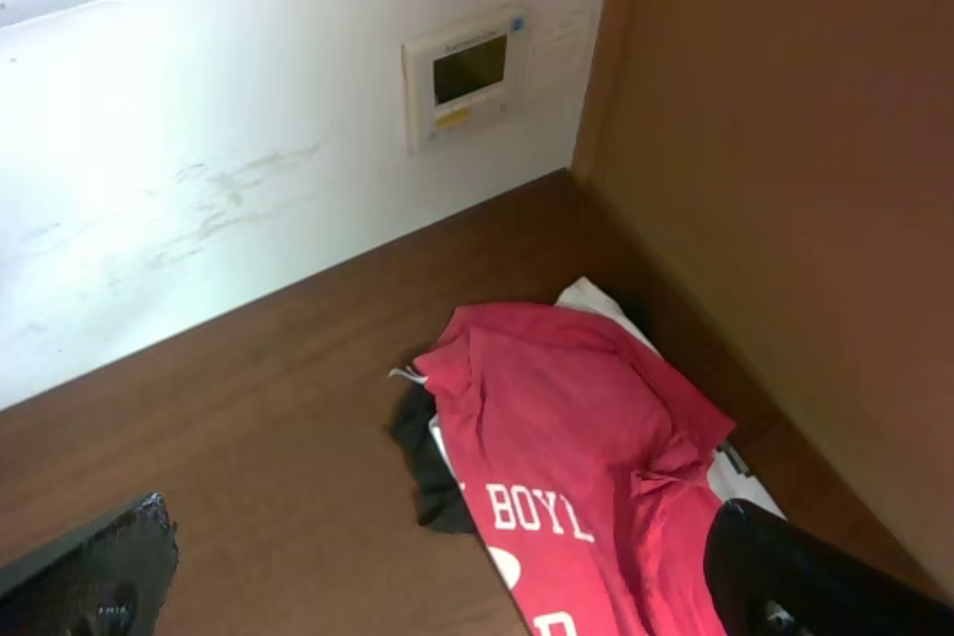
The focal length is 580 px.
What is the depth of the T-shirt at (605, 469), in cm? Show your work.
Real size: about 23.7 cm
Edge pixels: (454, 469), (705, 469)
Size in pixels = 705 - 454 = 251 px
Distance = focal length * real size / size in pixels = 580 * 23.7 / 251 = 54.8 cm
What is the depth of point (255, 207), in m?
0.57
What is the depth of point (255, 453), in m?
0.59
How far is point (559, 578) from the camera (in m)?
0.51
